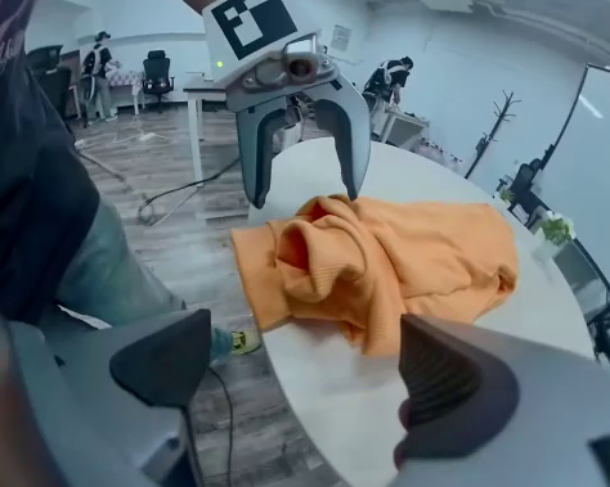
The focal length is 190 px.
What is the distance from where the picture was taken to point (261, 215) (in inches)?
9.05

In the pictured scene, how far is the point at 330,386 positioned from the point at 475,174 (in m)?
3.429

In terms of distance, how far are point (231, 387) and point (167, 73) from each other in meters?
4.569

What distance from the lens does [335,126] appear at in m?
0.162

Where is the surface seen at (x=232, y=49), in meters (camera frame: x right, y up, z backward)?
(-0.055, 0.144, -0.097)

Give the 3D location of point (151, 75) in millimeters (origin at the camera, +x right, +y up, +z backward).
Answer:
(-2838, 2993, -2151)

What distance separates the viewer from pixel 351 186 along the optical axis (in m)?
0.168

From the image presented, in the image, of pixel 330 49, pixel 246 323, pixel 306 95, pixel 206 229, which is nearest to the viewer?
pixel 306 95

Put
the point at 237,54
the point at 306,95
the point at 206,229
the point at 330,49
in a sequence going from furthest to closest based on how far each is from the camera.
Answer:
the point at 330,49
the point at 206,229
the point at 306,95
the point at 237,54

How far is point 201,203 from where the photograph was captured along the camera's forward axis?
4.190 feet

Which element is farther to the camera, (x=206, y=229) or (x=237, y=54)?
(x=206, y=229)

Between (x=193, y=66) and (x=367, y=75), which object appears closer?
(x=193, y=66)

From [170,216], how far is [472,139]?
3.784 metres

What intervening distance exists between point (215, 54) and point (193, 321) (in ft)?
0.586

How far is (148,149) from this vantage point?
1600 millimetres

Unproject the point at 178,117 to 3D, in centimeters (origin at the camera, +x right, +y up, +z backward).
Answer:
(-204.5, 197.2, -235.8)

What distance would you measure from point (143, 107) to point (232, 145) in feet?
8.661

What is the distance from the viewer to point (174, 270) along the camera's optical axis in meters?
0.925

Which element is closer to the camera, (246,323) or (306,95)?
(306,95)

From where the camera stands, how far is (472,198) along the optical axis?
50.9 centimetres

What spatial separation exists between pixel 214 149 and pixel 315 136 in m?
1.699

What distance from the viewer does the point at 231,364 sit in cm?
75.1

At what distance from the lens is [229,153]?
6.220 ft
